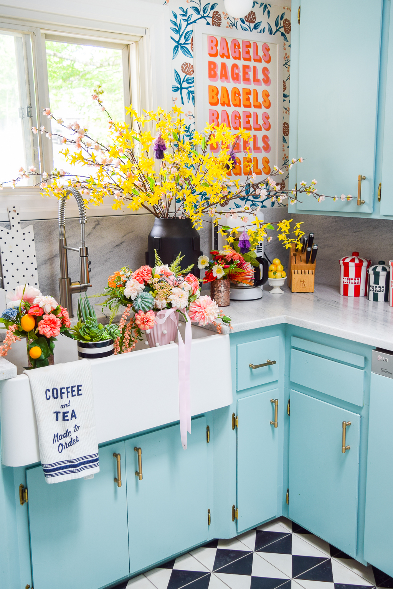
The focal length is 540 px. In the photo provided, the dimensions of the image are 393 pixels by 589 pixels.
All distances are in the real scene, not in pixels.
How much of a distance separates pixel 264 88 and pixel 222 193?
796 millimetres

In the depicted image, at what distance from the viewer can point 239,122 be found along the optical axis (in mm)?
2657

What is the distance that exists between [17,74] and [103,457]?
1.53 m

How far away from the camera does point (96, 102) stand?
7.77 ft

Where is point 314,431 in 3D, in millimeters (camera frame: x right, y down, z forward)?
(459, 535, 2072)

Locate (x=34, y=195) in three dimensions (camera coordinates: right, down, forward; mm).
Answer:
(-639, -392, 2135)

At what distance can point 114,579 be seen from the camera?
1857 millimetres

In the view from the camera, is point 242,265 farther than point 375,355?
Yes

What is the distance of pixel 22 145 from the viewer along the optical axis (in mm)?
2216

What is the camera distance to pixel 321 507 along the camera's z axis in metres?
2.07

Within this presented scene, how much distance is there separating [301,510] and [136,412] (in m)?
0.91

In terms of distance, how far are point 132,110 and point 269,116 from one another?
0.91m

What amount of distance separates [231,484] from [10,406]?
0.97 m

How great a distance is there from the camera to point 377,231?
2458 millimetres

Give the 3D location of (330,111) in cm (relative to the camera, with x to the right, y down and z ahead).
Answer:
(56, -77, 226)

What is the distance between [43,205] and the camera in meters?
2.16

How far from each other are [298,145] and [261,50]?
629 millimetres

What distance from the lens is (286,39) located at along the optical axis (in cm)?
277

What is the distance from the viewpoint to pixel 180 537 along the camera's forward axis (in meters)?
2.00
